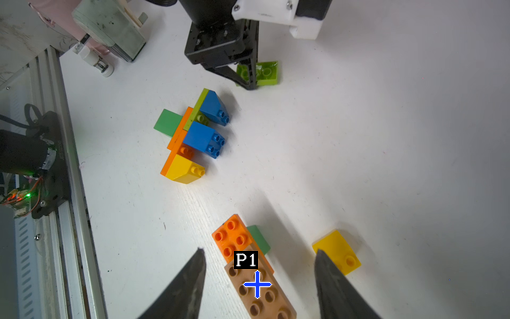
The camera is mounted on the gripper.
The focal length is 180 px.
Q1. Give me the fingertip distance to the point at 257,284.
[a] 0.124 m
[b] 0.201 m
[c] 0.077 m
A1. c

